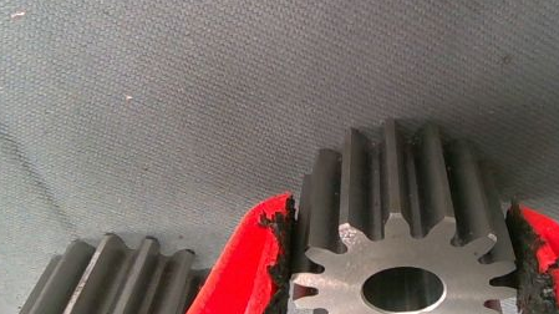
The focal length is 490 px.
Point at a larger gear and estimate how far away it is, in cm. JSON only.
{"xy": [403, 251], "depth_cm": 7.8}
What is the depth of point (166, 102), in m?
0.096
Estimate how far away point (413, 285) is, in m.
0.092
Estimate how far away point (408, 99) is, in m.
0.096
